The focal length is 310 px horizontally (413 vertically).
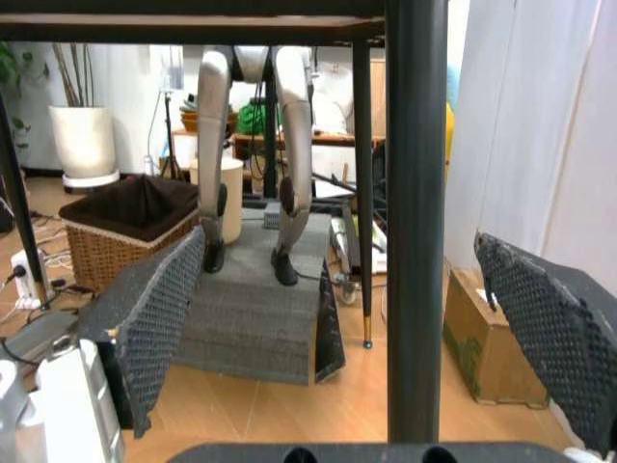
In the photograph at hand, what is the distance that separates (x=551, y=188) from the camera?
900 mm

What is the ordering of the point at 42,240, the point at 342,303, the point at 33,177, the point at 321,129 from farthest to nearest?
the point at 33,177, the point at 321,129, the point at 42,240, the point at 342,303

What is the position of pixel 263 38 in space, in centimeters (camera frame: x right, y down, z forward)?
(-11.1, -37.2, 79.3)

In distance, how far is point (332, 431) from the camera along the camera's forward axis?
2.605 feet

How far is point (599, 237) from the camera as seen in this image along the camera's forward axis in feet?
2.43

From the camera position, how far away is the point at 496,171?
119.3cm

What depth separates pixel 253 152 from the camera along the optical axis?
2.17 m

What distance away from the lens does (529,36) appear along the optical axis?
102.2 cm

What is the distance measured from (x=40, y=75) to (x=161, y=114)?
1041mm

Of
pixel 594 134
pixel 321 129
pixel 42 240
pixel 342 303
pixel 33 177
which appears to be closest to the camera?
pixel 594 134

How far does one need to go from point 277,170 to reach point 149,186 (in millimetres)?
906

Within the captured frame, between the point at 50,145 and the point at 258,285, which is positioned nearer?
the point at 258,285

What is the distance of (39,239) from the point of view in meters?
1.68

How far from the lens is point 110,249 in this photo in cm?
97.2

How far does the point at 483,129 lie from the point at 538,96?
32.6 centimetres

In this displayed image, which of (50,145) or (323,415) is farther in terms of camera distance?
(50,145)

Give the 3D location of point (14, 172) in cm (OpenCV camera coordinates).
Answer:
(-97.4, -14.8, 102.0)

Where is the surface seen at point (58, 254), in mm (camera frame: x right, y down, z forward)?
(-1245, 84, 1532)

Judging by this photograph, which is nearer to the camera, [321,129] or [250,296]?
[250,296]

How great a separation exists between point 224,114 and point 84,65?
2.29m

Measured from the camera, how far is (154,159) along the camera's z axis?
2696 millimetres

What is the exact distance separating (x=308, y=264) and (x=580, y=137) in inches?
35.62

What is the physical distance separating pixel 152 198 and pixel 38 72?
87.01 inches
